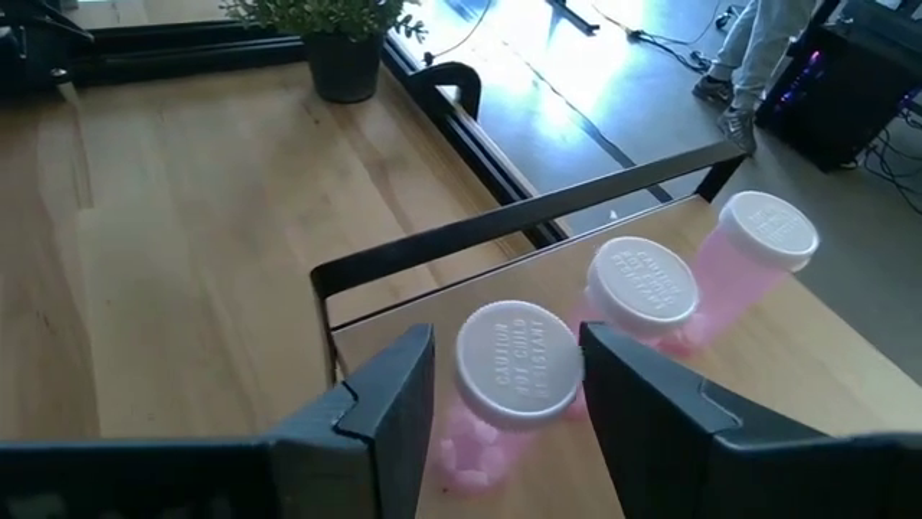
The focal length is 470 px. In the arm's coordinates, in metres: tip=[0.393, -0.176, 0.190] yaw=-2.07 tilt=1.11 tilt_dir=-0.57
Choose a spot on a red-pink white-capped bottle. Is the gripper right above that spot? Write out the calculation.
Red-pink white-capped bottle: at (516, 351)
Going straight down, the gripper lands at: (515, 339)
Offset right in the picture ≈ -0.002 m
Offset up in the picture ≈ -0.008 m
Picture right, in the arm's axes = (cos(yaw), sin(yaw)) = (cos(-2.07), sin(-2.07)) = (-0.479, -0.878)
Picture up, in the arm's axes = (-sin(yaw), cos(yaw)) = (0.878, -0.479)
Move = offset right · picture right + offset up · picture up = -0.002 · (-0.479, -0.878) + (-0.008) · (0.878, -0.479) = (-0.006, 0.006) m
New position = tip + move = (0.393, -0.176) + (-0.006, 0.006) = (0.387, -0.170) m
Distance to move = √((-0.006)² + 0.006²) = 0.008 m
Lined up (within 0.02 m)? 0.008 < 0.02, so yes
